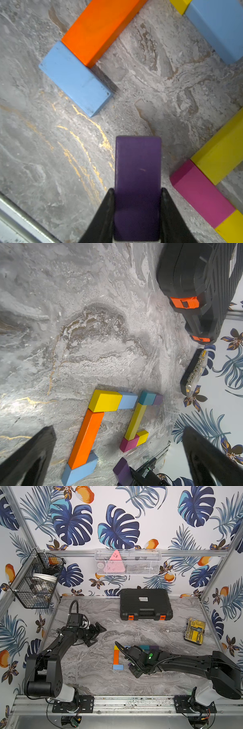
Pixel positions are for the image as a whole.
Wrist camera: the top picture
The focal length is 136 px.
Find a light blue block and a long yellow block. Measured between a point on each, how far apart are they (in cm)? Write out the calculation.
Light blue block: pixel (76, 77), depth ≈ 11.7 cm
Long yellow block: pixel (240, 136), depth ≈ 12.3 cm
Gap in the image plane ≈ 15.4 cm
Depth gap = 12.3 − 11.7 = 0.6 cm
Straight-line distance = √(gap in the image plane² + depth gap²) = √(15.4² + 0.6²) = 15.4 cm
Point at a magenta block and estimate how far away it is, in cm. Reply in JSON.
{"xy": [202, 198], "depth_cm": 13.0}
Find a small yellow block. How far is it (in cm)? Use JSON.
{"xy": [240, 229], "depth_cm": 13.4}
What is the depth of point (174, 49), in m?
0.129
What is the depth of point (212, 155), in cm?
12.5
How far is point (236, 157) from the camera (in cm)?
12.6
